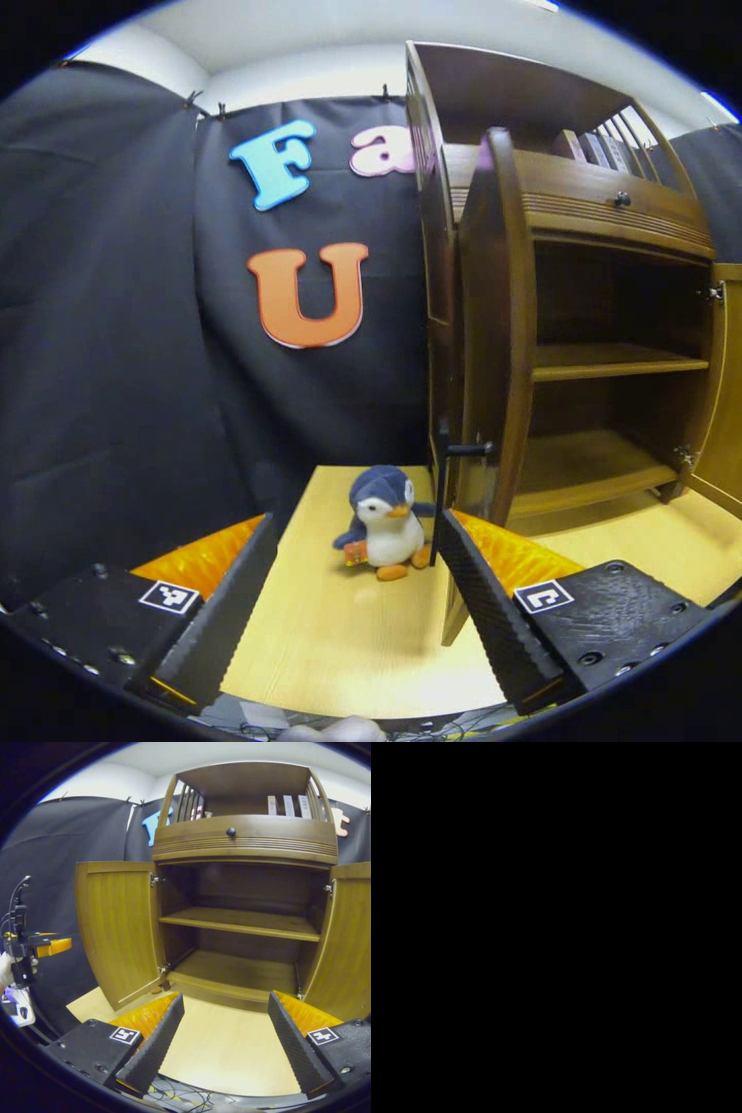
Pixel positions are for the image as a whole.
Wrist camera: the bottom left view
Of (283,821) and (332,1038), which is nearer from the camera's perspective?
(332,1038)

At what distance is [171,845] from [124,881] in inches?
7.86

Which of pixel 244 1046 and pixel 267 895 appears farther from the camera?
pixel 267 895

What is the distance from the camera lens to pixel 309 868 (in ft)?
1.064

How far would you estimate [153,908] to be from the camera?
568mm

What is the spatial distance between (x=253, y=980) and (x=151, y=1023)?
2.019ft

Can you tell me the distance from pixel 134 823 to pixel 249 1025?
154.4cm

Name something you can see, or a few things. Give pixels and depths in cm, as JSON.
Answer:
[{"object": "cabinet", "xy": [245, 897], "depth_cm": 73.9}]

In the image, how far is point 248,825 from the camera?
1.136 feet

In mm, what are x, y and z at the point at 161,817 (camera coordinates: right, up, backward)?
(-121, 453, -480)

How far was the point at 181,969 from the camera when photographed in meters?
0.731

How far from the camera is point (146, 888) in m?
0.523

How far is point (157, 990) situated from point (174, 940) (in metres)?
0.285

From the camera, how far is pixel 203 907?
0.799 meters

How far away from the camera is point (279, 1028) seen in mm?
87

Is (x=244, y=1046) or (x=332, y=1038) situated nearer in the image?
(x=332, y=1038)

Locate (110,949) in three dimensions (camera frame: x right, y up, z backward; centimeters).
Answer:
(-22.4, -6.8, -45.2)

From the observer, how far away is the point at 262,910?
0.715 metres
